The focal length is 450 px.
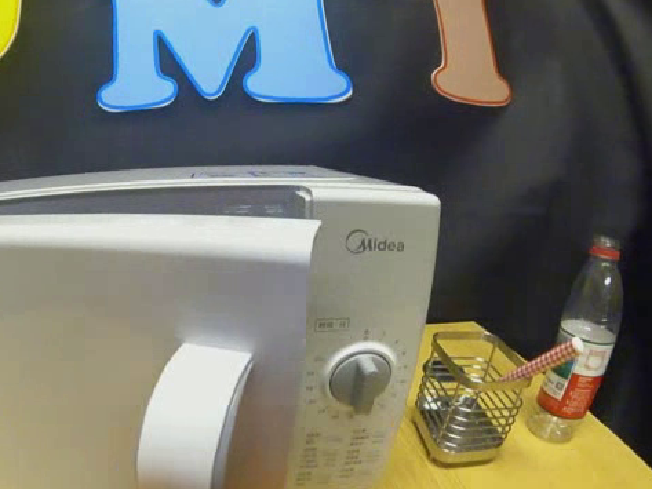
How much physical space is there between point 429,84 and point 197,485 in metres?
0.668

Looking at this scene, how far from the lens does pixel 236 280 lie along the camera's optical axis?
0.343ft

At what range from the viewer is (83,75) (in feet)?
1.748

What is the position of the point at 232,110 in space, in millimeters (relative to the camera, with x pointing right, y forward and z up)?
(-116, 594, 215)

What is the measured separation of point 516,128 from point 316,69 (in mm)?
318

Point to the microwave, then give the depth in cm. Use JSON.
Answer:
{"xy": [374, 265], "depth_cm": 23.6}

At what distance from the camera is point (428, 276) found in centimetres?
24.6

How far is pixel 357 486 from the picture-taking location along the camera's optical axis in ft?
0.945

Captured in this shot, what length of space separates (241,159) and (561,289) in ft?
1.819

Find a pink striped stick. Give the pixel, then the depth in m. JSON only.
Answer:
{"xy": [535, 364], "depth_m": 0.319}

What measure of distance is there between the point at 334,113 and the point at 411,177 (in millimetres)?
149

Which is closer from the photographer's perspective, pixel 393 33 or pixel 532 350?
pixel 393 33

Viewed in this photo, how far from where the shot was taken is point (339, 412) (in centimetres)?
25.9

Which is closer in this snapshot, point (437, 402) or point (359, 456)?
point (359, 456)

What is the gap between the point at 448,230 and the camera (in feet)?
2.190

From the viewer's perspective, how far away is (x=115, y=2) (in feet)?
1.711

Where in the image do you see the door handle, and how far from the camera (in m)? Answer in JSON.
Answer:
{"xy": [195, 458], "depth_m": 0.089}

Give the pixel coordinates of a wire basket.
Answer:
(467,402)

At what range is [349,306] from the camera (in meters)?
0.239

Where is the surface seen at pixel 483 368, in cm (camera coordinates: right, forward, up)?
(16.0, 40.9, -12.6)

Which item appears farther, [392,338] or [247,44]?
[247,44]
